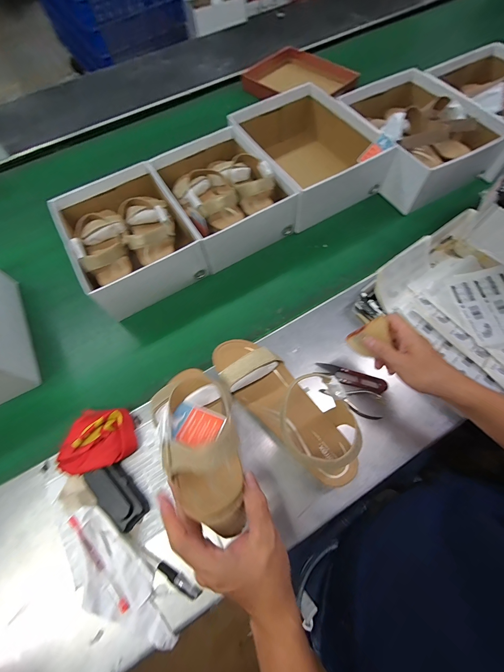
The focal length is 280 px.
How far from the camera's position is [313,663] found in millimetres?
238

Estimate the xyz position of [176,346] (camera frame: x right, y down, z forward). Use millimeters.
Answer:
(-143, 21, 534)

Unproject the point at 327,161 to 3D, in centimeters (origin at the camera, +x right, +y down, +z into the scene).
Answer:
(19.5, -45.3, 73.1)

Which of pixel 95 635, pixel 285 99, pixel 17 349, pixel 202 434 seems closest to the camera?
pixel 202 434

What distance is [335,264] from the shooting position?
0.602 metres

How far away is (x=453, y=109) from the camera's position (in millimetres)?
605

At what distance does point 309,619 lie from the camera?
40.6 centimetres

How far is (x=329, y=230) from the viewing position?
64.1cm

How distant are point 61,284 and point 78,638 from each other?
59.6 centimetres

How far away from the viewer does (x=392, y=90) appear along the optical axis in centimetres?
71.8

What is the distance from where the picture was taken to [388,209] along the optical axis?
0.656 m

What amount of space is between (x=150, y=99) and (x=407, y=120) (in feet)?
2.702

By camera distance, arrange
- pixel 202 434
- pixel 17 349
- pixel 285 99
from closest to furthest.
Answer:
pixel 202 434 → pixel 17 349 → pixel 285 99

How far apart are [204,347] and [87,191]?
41.6cm

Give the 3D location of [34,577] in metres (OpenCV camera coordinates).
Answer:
(-0.306, 0.341, 0.398)

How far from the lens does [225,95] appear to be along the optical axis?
88.9cm

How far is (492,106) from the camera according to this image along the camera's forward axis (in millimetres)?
600

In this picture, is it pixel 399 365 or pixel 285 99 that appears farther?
pixel 285 99

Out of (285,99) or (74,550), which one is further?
(285,99)

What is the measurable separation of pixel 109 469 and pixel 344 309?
1.587 feet

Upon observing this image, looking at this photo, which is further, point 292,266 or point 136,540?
point 292,266

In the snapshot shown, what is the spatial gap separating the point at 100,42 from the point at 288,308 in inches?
88.94

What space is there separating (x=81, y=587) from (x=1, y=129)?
4.077 ft
